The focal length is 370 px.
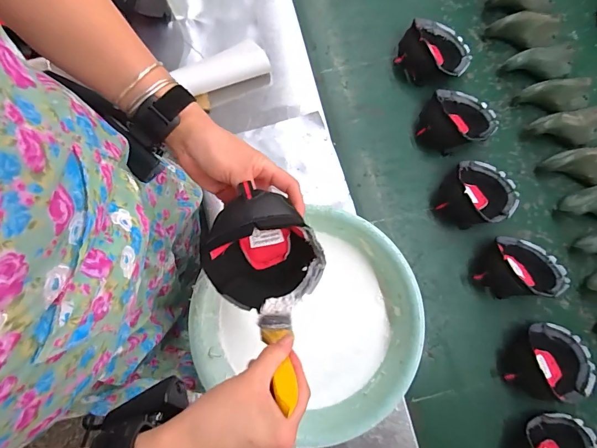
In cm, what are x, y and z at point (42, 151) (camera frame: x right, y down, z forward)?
(-12.5, -3.5, 18.2)

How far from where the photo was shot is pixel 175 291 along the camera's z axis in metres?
0.55

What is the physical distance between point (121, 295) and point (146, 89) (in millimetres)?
190

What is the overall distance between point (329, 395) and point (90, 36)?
51.5 centimetres

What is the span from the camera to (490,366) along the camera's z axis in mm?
629

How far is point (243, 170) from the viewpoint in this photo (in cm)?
36.8

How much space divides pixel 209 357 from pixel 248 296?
0.14 metres

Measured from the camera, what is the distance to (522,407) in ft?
2.00

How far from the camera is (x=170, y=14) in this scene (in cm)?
67.0

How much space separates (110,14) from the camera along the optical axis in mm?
333

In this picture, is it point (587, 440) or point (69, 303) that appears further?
point (587, 440)

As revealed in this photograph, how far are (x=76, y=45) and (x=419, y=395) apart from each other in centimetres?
65.7

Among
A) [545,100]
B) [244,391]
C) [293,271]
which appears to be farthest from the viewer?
[545,100]

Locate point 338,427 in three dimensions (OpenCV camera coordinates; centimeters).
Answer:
(5.1, 26.5, 48.4)

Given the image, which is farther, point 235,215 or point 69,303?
point 235,215

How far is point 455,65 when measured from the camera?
696 millimetres

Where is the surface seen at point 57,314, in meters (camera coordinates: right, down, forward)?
(-0.139, 0.052, 0.215)

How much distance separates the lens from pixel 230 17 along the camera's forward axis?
709 mm

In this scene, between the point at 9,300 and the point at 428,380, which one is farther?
the point at 428,380

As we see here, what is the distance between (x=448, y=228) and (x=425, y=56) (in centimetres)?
31.0

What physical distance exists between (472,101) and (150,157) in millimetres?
588

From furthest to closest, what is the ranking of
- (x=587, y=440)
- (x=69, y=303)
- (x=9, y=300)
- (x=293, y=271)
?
1. (x=587, y=440)
2. (x=293, y=271)
3. (x=69, y=303)
4. (x=9, y=300)

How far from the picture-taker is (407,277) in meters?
0.51
